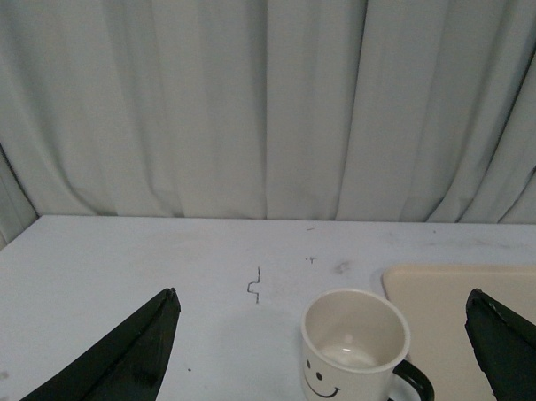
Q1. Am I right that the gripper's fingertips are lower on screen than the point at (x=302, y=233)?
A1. Yes

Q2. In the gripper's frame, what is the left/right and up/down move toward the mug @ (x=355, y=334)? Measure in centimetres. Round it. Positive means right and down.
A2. 7, 22

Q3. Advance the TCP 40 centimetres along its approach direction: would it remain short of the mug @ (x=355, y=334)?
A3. No

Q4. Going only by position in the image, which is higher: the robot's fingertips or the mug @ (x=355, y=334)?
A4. The robot's fingertips

